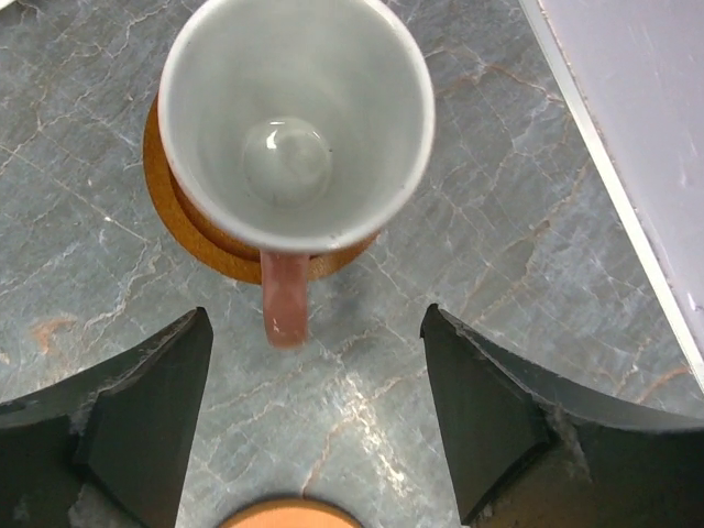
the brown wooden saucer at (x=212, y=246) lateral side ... left
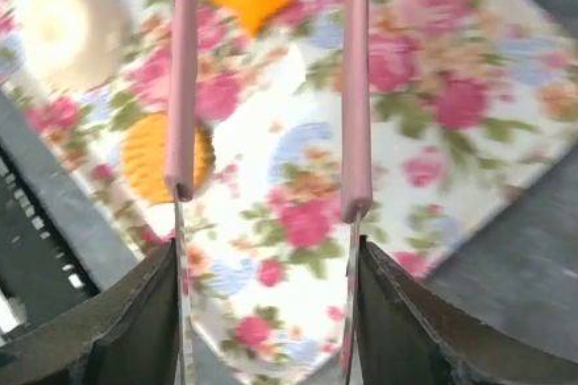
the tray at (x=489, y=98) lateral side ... right
